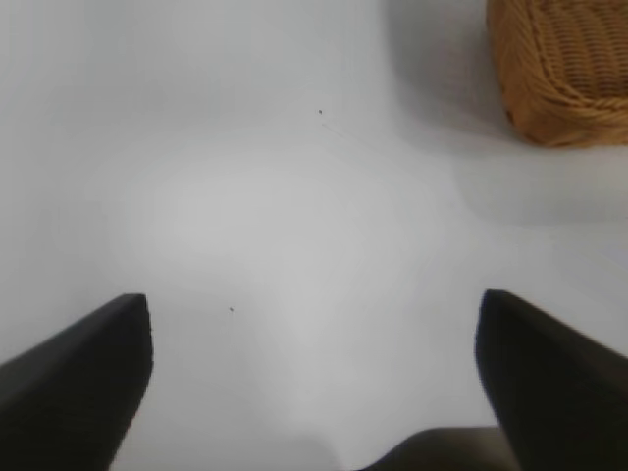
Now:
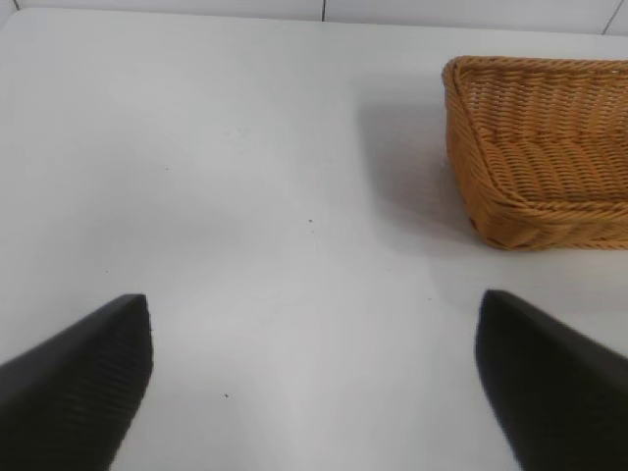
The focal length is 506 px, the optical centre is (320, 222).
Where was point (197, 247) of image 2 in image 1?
[192, 141]
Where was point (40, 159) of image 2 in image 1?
[2, 27]
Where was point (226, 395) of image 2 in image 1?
[230, 309]
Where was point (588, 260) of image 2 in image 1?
out of view
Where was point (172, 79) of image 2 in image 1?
out of view
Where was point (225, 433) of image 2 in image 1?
[229, 347]
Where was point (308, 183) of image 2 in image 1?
[318, 62]
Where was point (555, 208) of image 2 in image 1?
[616, 107]
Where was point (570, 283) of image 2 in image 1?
[612, 186]
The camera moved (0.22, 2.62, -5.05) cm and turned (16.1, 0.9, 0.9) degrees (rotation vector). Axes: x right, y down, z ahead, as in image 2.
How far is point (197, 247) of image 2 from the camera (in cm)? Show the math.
In image 1: (192, 141)
Lens distortion: small
With the camera's turn undone = (192, 141) rotated by (-16.1, -0.9, -0.9) degrees = (184, 286)
Shift in y = 286 - 247 = 39 px
Pixels from centre = 286 - 222 = 64 px
Depth = (focal length * move down - pixels from centre * move ahead) / shift = (506 * 2.62 - 64 * (-5.05)) / 39 = (1325.72 - (-323.2)) / 39 = 1648.92 / 39 = 42.3 cm
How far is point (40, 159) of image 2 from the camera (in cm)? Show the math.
In image 1: (2, 27)
Lens distortion: small
With the camera's turn undone = (2, 27) rotated by (-16.1, -0.9, -0.9) degrees = (9, 182)
Shift in x = 9 - 40 = -31 px
Pixels from centre = 9 - 320 = -311 px
Depth = (focal length * move right - pixels from centre * move ahead) / shift = (506 * 0.22 - (-311) * (-5.05)) / (-31) = (111.32 - 1570.55) / (-31) = -1459.23 / (-31) = 47.1 cm
